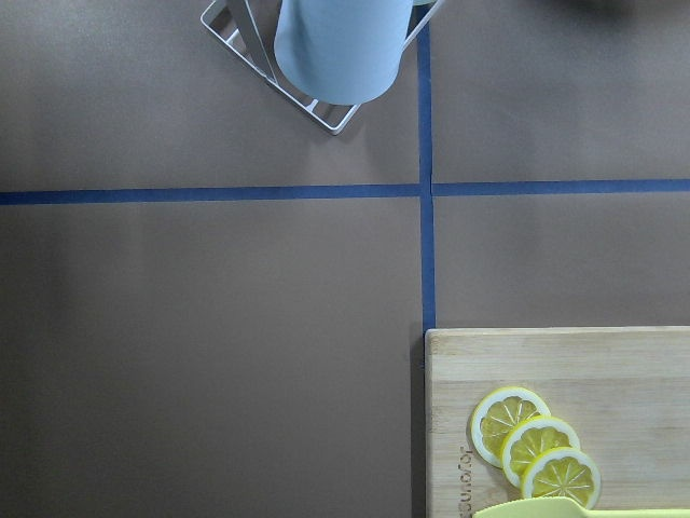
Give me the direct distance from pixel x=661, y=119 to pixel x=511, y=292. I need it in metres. about 0.177 m
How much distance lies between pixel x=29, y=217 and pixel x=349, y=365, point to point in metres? about 0.268 m
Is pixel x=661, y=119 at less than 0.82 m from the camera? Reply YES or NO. YES
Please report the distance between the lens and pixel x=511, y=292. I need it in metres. about 0.381 m
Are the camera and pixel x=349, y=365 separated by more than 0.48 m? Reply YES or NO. NO
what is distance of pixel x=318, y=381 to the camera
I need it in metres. about 0.379 m
